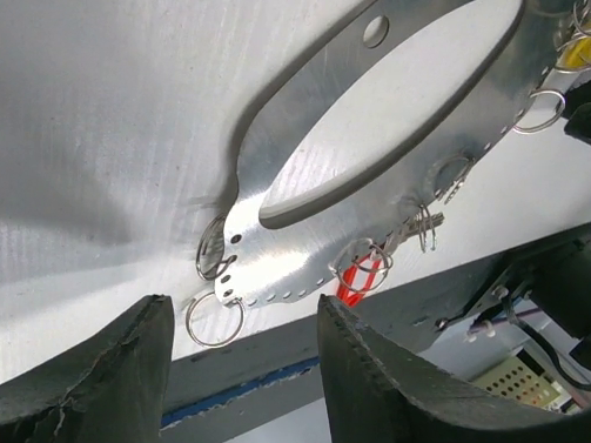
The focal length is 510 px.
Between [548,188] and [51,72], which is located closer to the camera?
[51,72]

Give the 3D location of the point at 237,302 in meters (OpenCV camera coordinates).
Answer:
(-0.023, 0.032, 0.198)

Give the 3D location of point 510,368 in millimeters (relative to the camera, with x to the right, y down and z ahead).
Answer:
(302, 208, 742)

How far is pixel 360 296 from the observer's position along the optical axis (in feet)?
0.888

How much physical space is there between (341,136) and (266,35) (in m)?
0.052

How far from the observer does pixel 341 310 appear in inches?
4.87

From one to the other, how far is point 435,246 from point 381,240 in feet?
0.214

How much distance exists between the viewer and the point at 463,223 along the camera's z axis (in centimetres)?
29.1

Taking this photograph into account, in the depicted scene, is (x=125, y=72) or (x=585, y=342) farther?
(x=585, y=342)

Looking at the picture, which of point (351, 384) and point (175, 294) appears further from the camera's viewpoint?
point (175, 294)

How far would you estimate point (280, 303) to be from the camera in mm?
219

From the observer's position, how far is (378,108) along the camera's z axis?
169 millimetres

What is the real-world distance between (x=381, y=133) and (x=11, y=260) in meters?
0.123

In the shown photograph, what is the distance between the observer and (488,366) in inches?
28.33

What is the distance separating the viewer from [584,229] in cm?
47.3

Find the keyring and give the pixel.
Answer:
(295,253)

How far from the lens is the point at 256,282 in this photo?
194 mm

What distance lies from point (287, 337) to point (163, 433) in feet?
0.260
